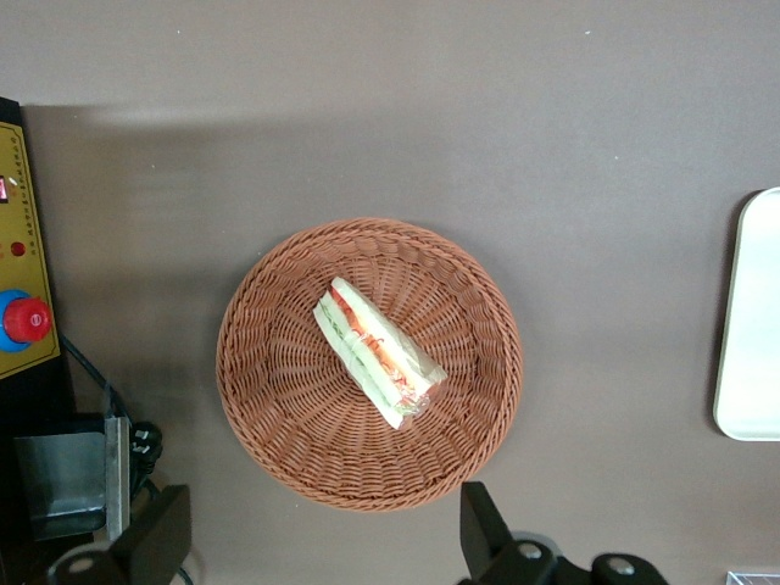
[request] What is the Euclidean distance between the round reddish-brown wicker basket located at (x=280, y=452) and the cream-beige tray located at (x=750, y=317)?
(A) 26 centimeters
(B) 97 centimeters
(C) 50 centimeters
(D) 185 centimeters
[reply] (C)
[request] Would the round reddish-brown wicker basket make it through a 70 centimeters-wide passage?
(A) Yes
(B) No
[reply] (A)
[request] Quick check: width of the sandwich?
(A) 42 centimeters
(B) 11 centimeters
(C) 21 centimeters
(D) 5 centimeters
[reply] (D)
